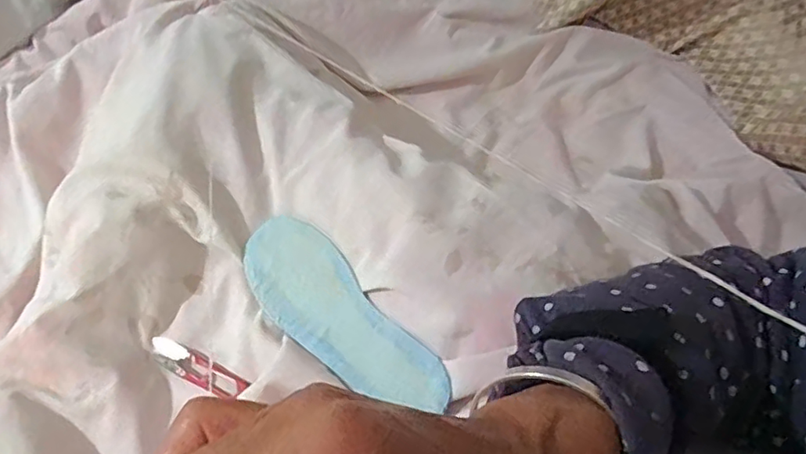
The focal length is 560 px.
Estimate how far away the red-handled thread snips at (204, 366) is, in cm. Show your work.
Edge pixels: (151, 342), (244, 391)
Real size ≈ 8.9 cm
Apparent size = sqrt((244 - 151)^2 + (391 - 342)^2) = 105 px
Depth = focal length * real size / apparent size = 560 * 8.9 / 105 = 47.5 cm
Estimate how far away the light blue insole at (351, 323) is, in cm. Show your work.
Edge pixels: (263, 223), (440, 414)
Real size ≈ 22.1 cm
Apparent size = sqrt((440 - 263)^2 + (414 - 223)^2) = 260 px
Depth = focal length * real size / apparent size = 560 * 22.1 / 260 = 47.6 cm
